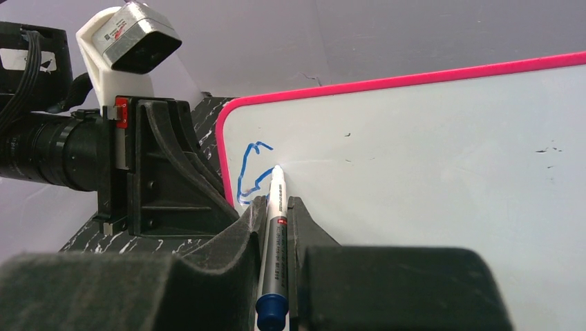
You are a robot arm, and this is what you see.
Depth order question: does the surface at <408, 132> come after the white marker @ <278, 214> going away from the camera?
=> Yes.
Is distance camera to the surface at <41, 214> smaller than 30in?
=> Yes.
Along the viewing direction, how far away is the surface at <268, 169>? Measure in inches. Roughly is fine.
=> 8in.
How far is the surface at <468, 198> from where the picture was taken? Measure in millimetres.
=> 170mm.
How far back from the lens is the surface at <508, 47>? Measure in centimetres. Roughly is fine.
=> 43cm.
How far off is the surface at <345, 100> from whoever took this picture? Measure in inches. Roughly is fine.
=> 7in.
